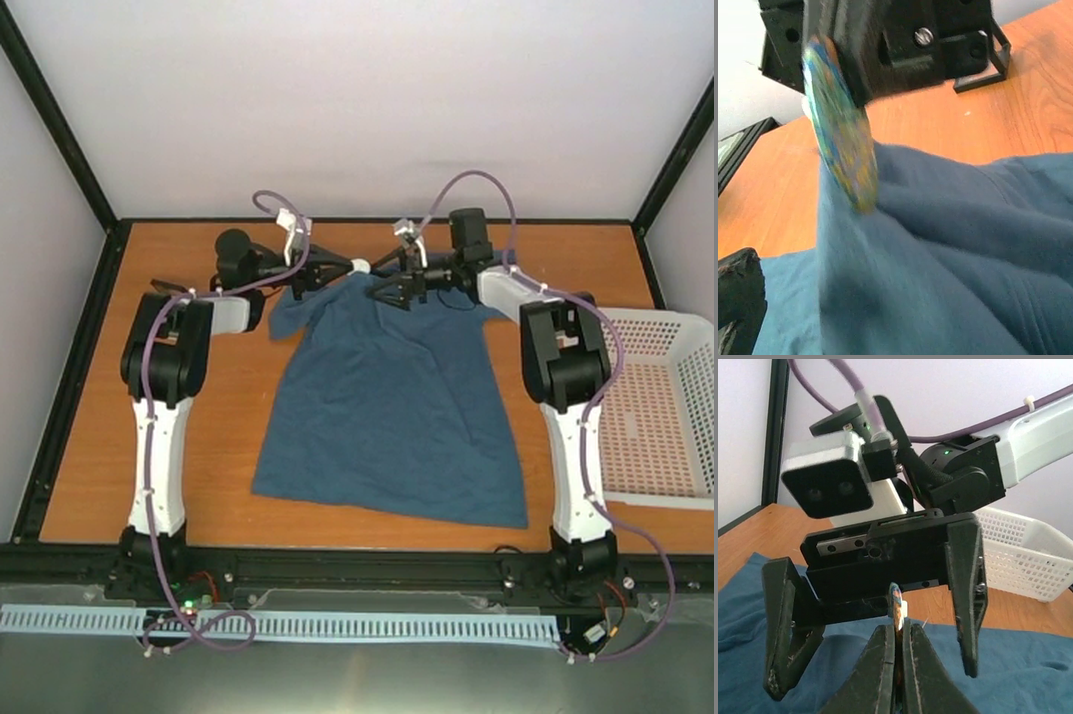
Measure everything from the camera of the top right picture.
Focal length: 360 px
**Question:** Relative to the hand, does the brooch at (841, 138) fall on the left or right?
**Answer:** left

